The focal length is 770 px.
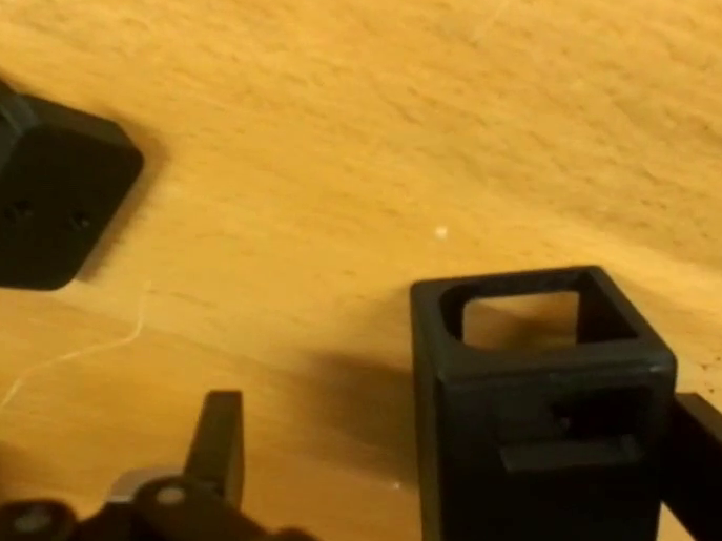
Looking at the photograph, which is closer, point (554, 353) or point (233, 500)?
point (233, 500)

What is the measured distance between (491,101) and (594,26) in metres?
0.02

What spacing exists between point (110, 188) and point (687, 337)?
13.8 centimetres

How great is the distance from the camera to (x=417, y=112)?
6.53 inches

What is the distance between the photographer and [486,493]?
0.15 metres

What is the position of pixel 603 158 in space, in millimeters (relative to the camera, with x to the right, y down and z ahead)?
(52, -24, 172)

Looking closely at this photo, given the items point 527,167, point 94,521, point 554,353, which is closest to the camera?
point 94,521

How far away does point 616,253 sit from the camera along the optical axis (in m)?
0.18

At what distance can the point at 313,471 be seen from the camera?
0.660 feet

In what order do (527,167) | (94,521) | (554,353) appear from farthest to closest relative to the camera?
1. (527,167)
2. (554,353)
3. (94,521)

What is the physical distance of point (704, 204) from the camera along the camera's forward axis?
0.18 metres

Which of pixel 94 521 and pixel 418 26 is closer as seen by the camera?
pixel 94 521

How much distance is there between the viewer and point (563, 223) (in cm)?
17.8

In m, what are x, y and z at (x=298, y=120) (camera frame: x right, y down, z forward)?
(-0.013, -0.032, 0.165)

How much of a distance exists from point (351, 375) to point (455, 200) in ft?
0.17

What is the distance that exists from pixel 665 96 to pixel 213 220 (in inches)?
3.92

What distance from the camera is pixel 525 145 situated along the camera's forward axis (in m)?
0.17

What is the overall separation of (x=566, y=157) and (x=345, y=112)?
4.9cm

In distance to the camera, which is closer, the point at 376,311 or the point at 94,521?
the point at 94,521

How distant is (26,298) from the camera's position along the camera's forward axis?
7.00 inches

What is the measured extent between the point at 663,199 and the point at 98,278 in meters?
0.13

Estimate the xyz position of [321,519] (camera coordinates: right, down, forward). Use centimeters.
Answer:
(-1.1, 6.8, 20.8)

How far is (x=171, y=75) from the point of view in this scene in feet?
0.52
